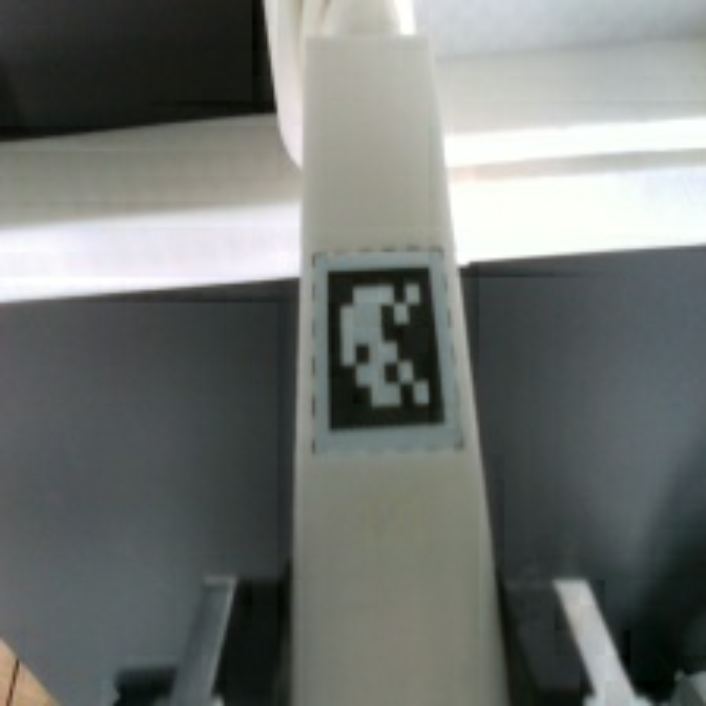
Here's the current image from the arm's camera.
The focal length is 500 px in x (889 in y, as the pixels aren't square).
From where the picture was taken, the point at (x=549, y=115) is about 163 mm away.
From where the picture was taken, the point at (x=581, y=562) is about 337 mm away.
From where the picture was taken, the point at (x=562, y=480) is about 294 mm away.
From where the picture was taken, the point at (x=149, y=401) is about 267 mm away.
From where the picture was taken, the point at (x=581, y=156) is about 164 mm away.
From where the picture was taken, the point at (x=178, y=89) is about 184 mm away.
